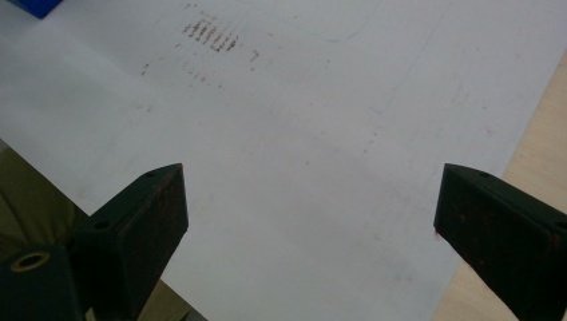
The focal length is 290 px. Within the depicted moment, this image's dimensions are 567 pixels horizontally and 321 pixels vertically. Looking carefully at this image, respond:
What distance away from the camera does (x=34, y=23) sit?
424 mm

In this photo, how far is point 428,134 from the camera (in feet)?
1.007

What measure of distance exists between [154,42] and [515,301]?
1.439 ft

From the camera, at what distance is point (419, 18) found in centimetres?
36.2

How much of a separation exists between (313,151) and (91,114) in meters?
0.278

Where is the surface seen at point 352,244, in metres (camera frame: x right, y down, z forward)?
(0.066, 0.079, 0.276)

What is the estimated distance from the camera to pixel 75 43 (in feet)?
1.322

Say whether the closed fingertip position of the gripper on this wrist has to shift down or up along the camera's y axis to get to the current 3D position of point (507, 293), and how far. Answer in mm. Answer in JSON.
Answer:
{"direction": "down", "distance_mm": 27}

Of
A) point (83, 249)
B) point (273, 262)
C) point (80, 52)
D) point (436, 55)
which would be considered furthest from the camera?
point (80, 52)

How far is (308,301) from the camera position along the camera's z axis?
0.262 m

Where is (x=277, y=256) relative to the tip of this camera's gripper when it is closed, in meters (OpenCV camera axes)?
(-0.014, 0.085, 0.166)

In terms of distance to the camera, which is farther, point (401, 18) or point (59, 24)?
point (59, 24)

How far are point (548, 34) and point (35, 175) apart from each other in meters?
0.744

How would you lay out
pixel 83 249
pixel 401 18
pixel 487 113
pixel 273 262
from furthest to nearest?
pixel 401 18 → pixel 487 113 → pixel 273 262 → pixel 83 249

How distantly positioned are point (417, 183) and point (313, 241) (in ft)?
0.390

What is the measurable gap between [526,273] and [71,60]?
0.500 m

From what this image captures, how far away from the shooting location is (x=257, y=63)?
1.184 feet

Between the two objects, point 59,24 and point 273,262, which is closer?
point 273,262

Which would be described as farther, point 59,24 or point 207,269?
point 59,24

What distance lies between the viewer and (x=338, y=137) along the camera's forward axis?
316 mm

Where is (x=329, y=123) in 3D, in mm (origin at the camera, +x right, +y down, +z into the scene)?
(52, -41, 323)

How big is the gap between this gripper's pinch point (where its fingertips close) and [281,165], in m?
0.199

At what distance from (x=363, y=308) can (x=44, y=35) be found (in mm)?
539

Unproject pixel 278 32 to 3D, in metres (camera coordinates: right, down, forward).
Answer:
(-0.005, -0.165, 0.375)

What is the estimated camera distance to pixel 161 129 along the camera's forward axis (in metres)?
0.341

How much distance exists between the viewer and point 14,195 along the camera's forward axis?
0.460 meters

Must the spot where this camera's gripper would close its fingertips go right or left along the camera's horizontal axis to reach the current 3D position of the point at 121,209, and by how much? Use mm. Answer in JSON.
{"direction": "left", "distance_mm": 47}
